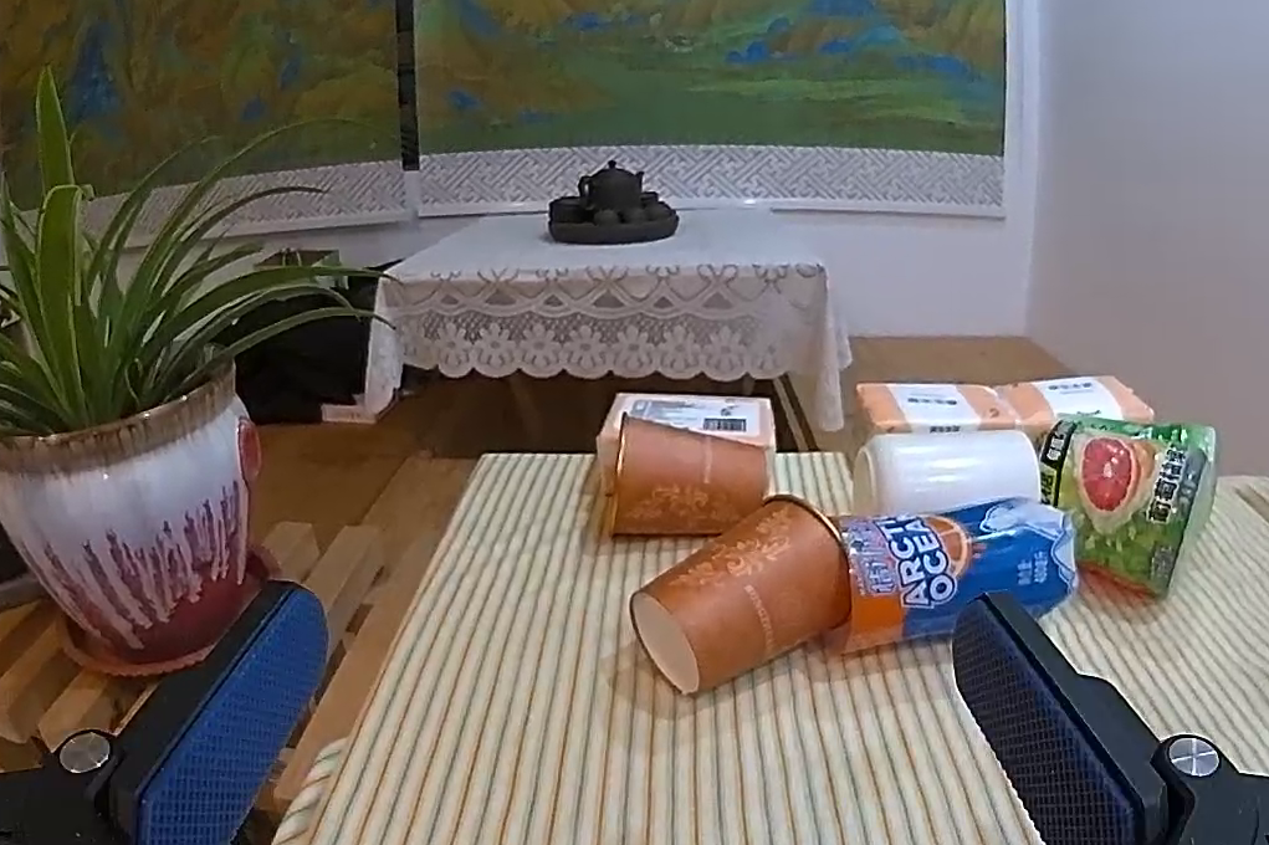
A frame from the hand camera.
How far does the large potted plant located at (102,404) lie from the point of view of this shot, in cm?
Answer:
31.8 centimeters.
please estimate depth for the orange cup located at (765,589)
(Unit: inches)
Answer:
12.4 inches.
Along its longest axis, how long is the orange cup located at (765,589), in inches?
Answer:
3.9 inches.
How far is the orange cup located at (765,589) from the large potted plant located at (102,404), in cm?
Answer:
33.4 centimeters.
